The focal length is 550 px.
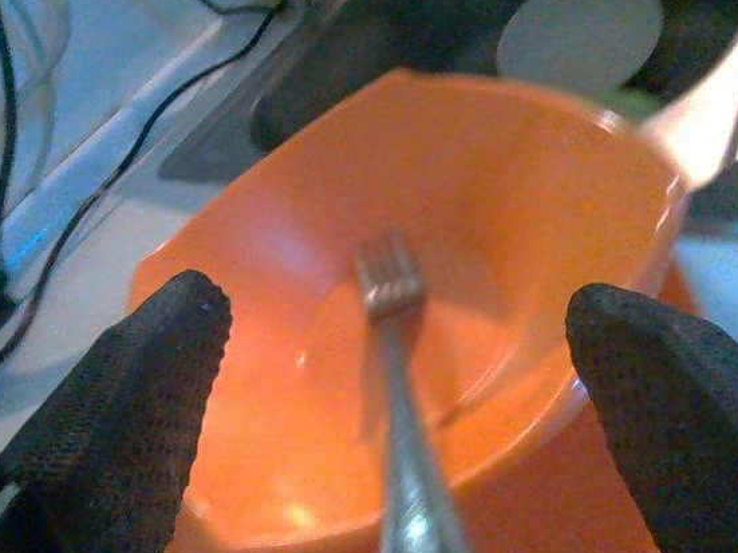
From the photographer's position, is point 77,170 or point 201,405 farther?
point 77,170

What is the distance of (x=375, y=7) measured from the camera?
0.564m

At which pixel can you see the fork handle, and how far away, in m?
(407, 476), 0.113 m

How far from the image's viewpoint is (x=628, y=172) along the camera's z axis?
0.155 m

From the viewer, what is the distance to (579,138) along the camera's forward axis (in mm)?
177

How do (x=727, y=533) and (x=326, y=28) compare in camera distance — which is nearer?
(x=727, y=533)

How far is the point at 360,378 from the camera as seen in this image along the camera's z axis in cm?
21.3

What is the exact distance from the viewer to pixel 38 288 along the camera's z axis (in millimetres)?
389

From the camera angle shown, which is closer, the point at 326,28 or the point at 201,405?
the point at 201,405

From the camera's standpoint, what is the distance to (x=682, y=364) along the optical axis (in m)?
0.072

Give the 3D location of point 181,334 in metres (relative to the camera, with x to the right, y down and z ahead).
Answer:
(-0.029, 0.009, 0.083)

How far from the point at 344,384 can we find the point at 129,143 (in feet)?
1.219

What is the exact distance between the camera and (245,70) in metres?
0.516

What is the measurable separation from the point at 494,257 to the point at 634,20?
1.592 feet

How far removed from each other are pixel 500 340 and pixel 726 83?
6.68 inches

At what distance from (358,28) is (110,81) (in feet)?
0.820

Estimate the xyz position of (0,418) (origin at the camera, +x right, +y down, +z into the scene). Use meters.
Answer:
(-0.220, 0.085, 0.314)

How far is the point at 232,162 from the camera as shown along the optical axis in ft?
1.335
